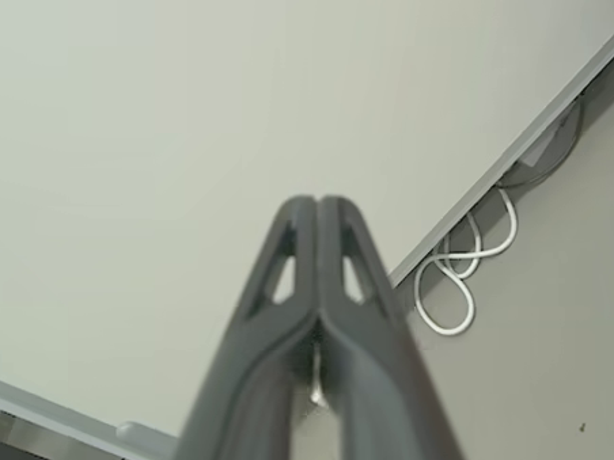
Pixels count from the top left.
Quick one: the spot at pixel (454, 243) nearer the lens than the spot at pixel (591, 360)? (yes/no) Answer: no
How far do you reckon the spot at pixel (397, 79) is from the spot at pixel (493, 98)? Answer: approx. 12.3 centimeters
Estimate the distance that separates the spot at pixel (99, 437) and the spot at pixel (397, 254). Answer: approx. 56.1 centimeters
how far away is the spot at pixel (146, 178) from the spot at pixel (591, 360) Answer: approx. 54.3 centimeters
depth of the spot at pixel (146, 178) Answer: approx. 81.7 centimeters
